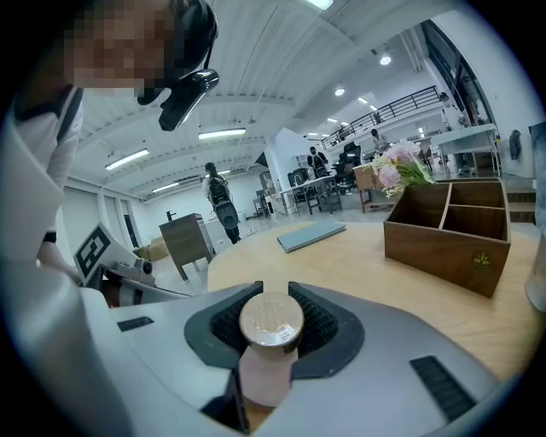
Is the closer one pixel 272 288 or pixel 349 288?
pixel 349 288

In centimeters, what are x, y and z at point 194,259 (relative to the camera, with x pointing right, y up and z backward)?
(-98.9, -50.0, -137.3)

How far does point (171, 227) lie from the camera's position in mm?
1249

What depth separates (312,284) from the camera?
20.5 centimetres

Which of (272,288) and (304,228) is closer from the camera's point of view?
(272,288)

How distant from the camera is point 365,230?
1.064 ft

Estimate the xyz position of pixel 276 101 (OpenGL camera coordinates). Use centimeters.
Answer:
(2.0, 260.7, -226.3)

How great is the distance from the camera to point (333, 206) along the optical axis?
8.919ft

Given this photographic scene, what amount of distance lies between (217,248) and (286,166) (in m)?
3.53

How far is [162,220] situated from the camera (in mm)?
4208

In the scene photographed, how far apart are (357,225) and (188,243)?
1657mm

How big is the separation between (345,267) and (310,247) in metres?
0.13

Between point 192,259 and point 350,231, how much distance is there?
5.459 feet

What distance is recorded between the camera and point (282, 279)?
247 millimetres

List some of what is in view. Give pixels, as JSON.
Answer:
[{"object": "container", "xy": [270, 323]}, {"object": "wooden compartment box", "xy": [448, 226]}]

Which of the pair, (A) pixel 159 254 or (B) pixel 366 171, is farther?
(A) pixel 159 254

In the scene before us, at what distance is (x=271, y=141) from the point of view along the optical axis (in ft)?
12.91

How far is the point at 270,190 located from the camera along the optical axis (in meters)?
4.58
